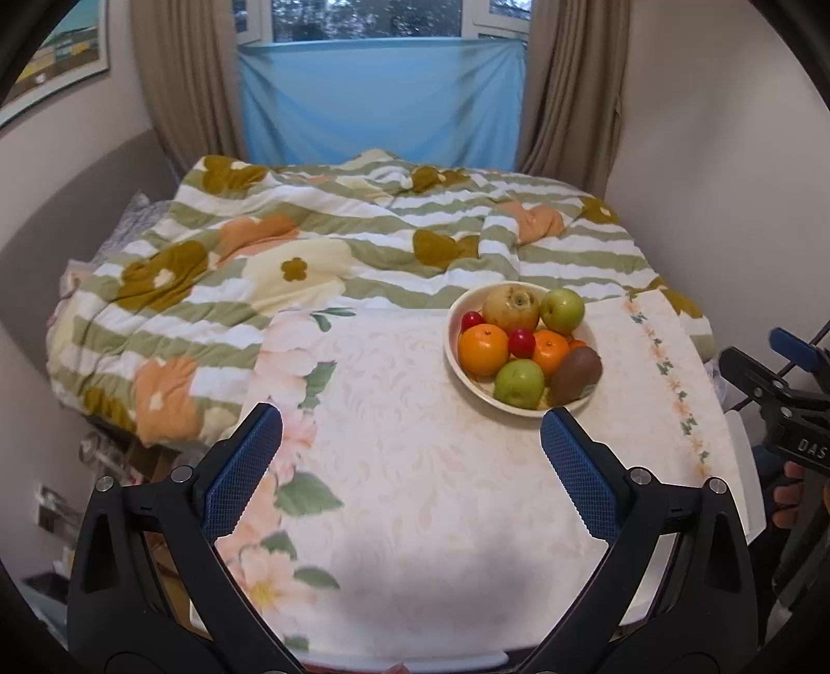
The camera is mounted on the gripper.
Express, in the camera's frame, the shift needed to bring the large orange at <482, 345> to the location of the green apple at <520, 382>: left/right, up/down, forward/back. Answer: 32mm right / 36mm down / 32mm back
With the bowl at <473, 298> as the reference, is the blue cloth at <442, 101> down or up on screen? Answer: Up
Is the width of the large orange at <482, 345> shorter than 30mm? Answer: No
